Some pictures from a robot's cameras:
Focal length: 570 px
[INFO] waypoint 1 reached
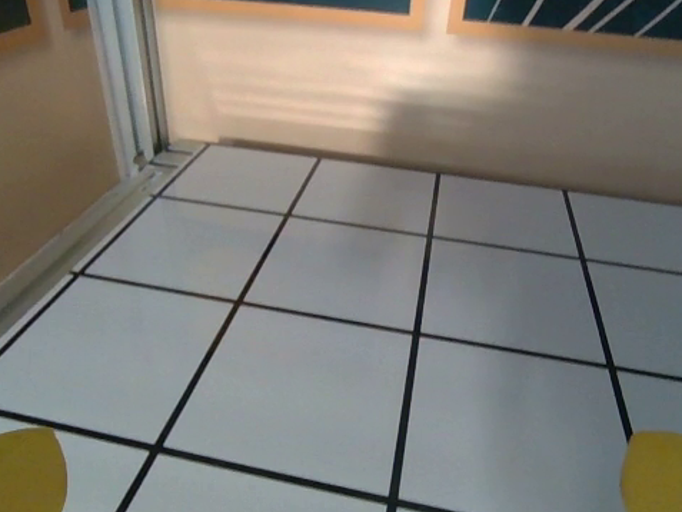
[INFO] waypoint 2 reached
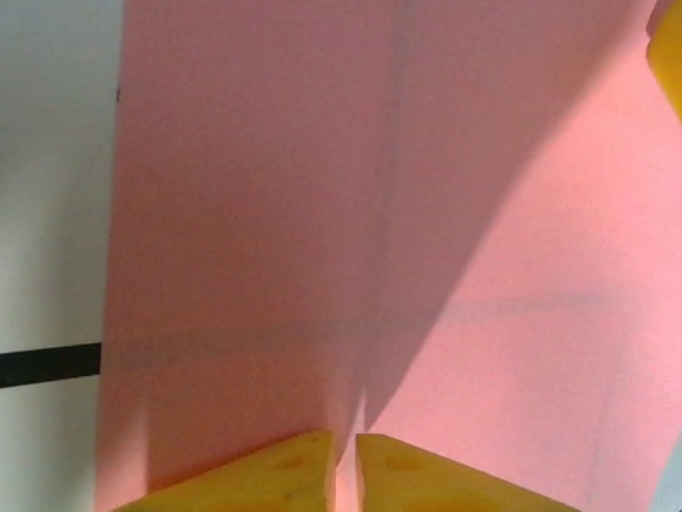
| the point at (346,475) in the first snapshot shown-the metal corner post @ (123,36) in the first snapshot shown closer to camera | the point at (346,475) in the first snapshot shown |
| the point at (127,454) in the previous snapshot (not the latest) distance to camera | 0.233 m |
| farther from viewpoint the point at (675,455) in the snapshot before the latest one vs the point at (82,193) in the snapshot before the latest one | the point at (82,193) in the snapshot before the latest one |
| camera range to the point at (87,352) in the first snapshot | 0.280 m |
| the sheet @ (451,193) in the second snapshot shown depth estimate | 0.103 m |
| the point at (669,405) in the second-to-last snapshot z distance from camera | 0.269 m |
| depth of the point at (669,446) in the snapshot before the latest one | 0.084 m |
